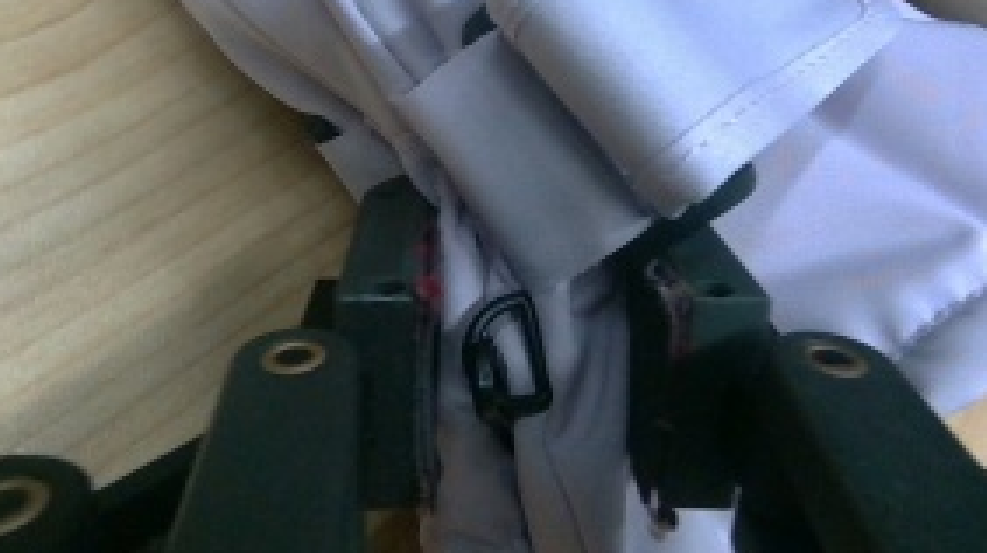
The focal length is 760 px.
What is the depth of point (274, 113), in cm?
12.8
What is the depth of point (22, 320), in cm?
10.3
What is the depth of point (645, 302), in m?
0.083
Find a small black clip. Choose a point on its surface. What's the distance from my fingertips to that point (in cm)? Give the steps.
Where the fingertips would meet: at (513, 264), depth ≈ 11.4 cm
Small black clip: at (502, 407), depth ≈ 8.9 cm
Ahead = object depth − fingertip depth = 8.9 − 11.4 = -2.5 cm
Right of the fingertips ≈ -0.3 cm
Down from the fingertips ≈ 1.5 cm
Total distance = √(ahead² + right² + down²) = √((-2.5)² + (-0.3)² + 1.5²) = 2.9 cm
